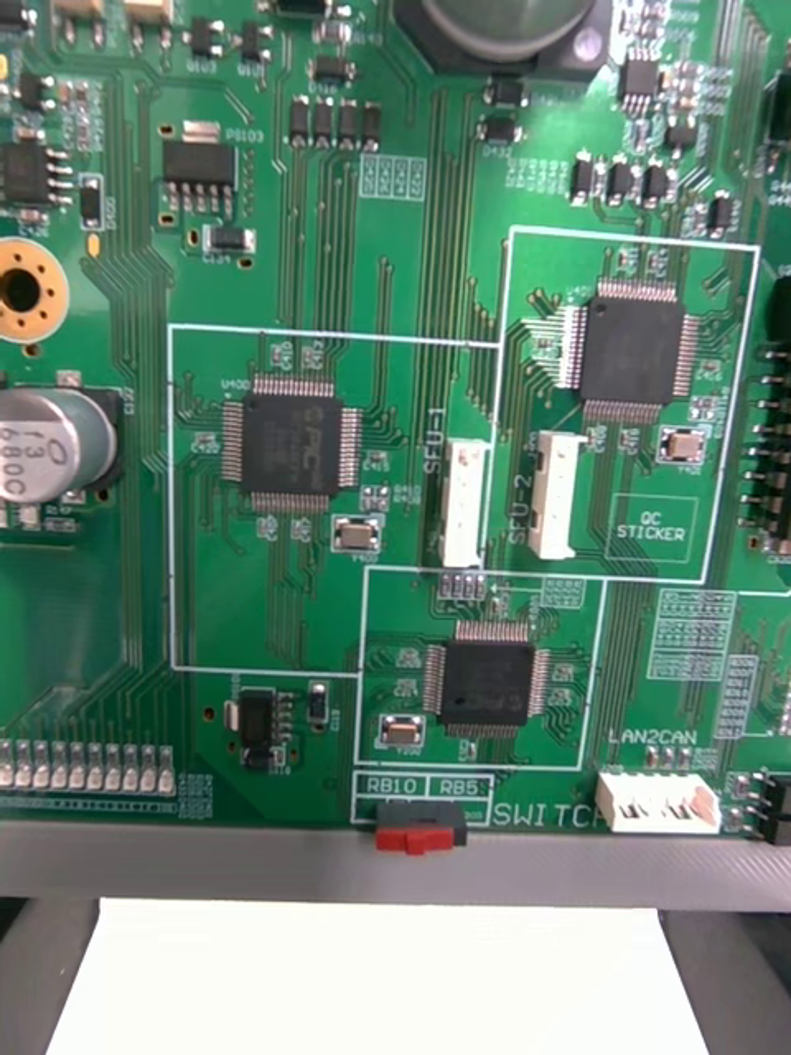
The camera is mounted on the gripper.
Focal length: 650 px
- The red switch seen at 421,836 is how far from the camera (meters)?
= 0.070
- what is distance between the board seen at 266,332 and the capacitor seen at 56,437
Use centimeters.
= 2.2
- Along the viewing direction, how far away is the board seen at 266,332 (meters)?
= 0.063
